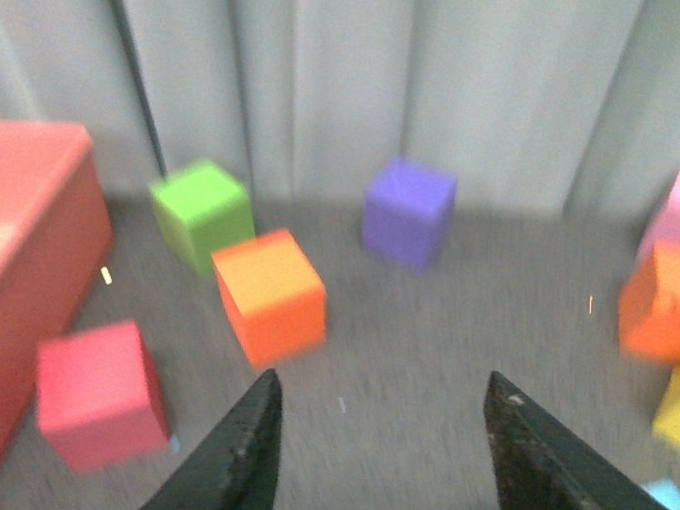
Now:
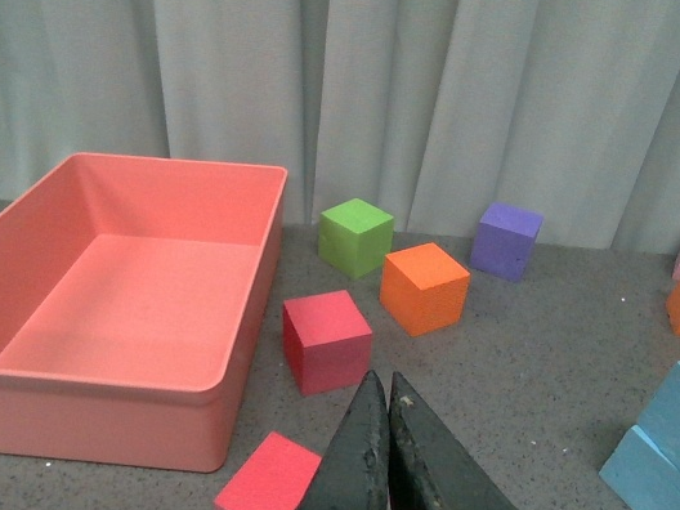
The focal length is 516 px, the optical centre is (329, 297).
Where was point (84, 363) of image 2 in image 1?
out of view
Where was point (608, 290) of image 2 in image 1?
[544, 277]
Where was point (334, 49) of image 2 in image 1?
out of view
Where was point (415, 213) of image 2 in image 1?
[299, 171]
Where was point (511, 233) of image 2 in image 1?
[406, 210]
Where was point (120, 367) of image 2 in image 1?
out of view
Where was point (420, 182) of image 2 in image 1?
[296, 134]
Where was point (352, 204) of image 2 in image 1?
[197, 171]
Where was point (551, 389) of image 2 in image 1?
[426, 448]
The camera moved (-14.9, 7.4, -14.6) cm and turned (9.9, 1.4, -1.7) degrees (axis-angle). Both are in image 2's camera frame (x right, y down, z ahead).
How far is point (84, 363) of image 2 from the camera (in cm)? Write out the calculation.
Same point in image 1: out of view, so can't triangulate
Depth by eye ≈ 44.5 cm
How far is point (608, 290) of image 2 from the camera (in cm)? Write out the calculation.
Same point in image 1: (544, 277)
Lens distortion: small
Without the rotation = (544, 277) rotated by (-9.9, -1.4, 1.7) degrees = (530, 373)
Parallax in y = 373 − 290 = 83 px
Pixels from centre = 373 − 297 = 76 px
Depth = (focal length × move down − pixels from centre × move ahead) / parallax = (516 × 7.4 − 76 × (-14.6)) / 83 = (3818.4 − (-1109.6)) / 83 = 4928 / 83 = 59.4 cm
